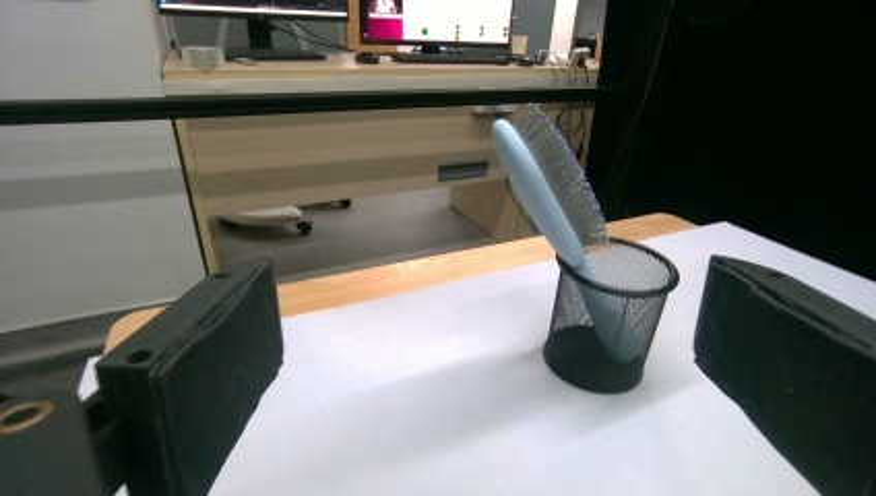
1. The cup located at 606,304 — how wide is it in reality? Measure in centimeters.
7.7
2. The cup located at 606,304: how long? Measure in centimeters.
12.5
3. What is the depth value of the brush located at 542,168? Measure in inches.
11.1
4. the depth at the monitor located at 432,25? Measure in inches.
66.9
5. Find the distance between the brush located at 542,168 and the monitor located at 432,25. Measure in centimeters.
162.7
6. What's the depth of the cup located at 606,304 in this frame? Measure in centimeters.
31.8
